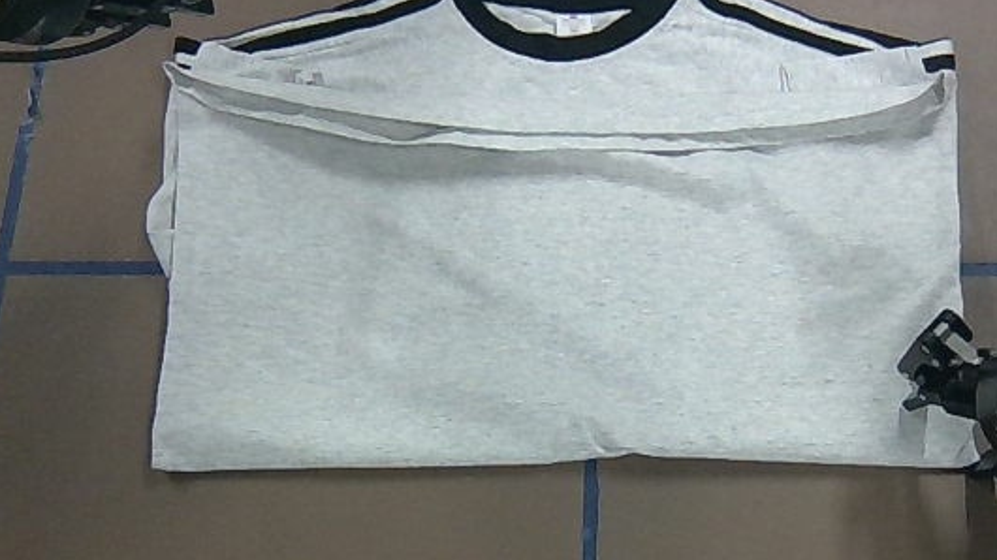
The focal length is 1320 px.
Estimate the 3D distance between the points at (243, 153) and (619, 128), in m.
0.258
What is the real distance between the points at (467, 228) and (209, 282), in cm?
17.4
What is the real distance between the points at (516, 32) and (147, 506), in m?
0.424
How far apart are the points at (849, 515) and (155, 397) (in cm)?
45.2
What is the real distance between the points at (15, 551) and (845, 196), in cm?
58.8
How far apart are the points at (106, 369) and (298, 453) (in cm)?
14.8
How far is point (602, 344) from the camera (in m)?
0.865
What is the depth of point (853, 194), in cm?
90.4
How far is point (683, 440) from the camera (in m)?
0.836
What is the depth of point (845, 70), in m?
0.946
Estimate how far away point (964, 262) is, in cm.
89.2
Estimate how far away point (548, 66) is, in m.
0.951
